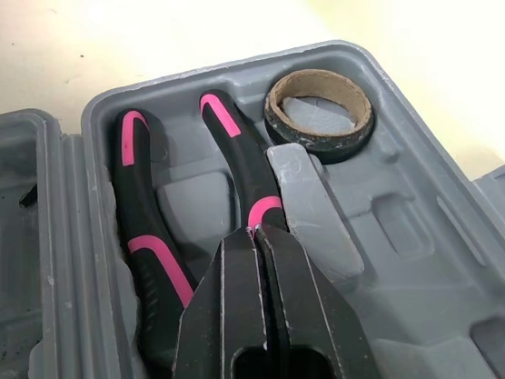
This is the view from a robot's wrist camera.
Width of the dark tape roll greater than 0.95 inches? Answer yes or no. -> Yes
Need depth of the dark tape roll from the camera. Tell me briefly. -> 5.1 inches from the camera.
